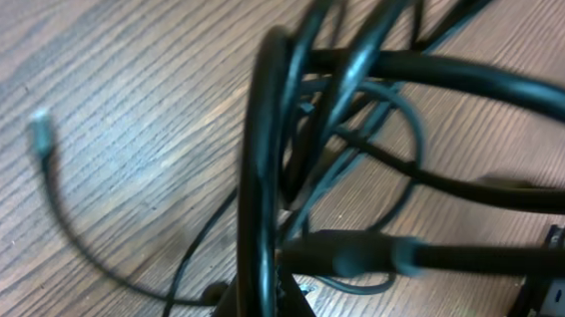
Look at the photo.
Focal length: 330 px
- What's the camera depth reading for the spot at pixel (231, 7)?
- 27.5 cm or so.
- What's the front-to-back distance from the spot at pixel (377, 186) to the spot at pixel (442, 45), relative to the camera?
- Approximately 6.8 cm.
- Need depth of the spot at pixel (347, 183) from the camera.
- About 29.6 cm.
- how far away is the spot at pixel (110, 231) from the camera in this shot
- Around 21.1 cm.
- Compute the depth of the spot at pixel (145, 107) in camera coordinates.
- The camera is 23.4 cm from the spot at pixel (145, 107).
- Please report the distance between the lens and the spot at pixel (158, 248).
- The camera is 22.2 cm from the spot at pixel (158, 248).
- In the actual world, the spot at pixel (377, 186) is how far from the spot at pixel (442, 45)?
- It comes to 19.3 cm.
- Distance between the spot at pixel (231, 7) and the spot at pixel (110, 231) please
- That's roughly 20.1 cm.
